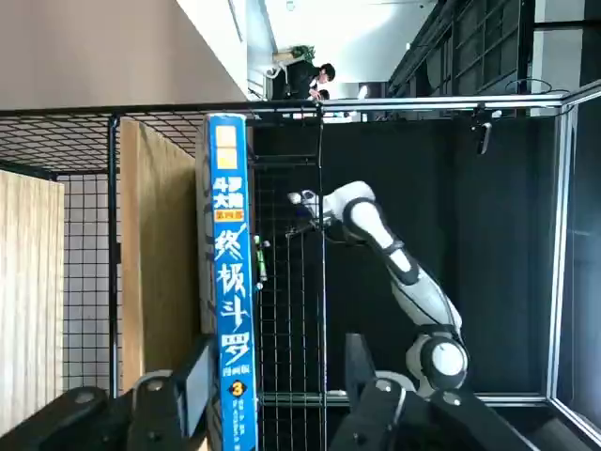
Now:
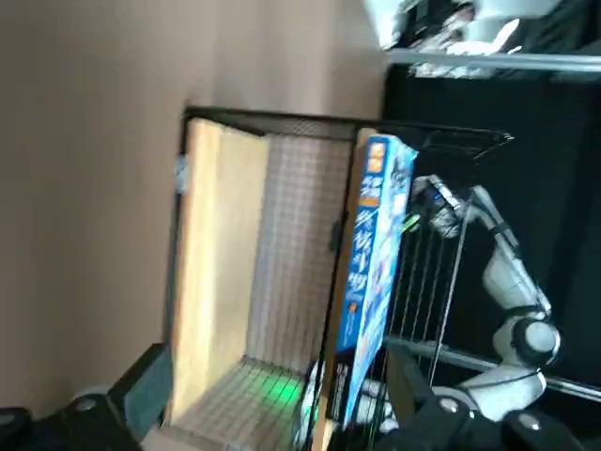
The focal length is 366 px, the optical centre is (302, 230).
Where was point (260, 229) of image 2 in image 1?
[65, 307]
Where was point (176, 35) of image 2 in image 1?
out of view
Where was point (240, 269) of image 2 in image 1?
[27, 373]
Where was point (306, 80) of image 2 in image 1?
hidden
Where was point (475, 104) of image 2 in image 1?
[337, 148]
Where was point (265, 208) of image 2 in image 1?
[69, 276]
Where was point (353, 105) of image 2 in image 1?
hidden
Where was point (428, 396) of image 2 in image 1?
on the gripper
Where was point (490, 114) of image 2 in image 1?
[352, 155]
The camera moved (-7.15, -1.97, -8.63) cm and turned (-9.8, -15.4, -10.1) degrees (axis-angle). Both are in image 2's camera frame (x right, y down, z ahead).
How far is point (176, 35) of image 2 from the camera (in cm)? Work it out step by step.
Same point in image 1: out of view, so can't triangulate
Estimated depth ≈ 27.9 cm
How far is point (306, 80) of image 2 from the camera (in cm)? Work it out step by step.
Same point in image 1: hidden, so can't triangulate
Estimated depth ≈ 56.8 cm
